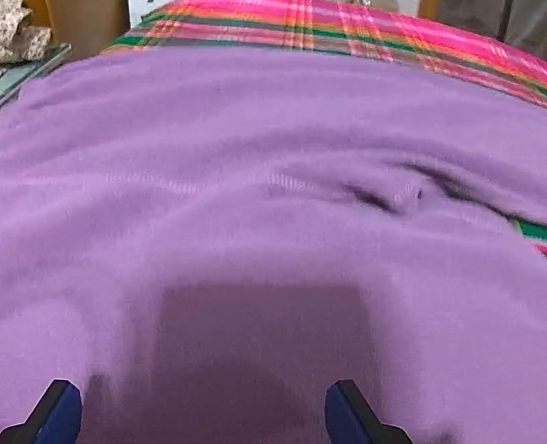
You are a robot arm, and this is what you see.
| depth reading for the bed at (x=343, y=25) | 45.2 cm. |
| foreground pick, the soft purple knit sweater at (x=243, y=233) vs the spot at pixel (x=304, y=137) | The soft purple knit sweater at (x=243, y=233). |
| the spot at pixel (x=228, y=396) distance from lens | 12.2 cm. |
| the spot at pixel (x=452, y=130) depth from viewpoint | 25.3 cm. |
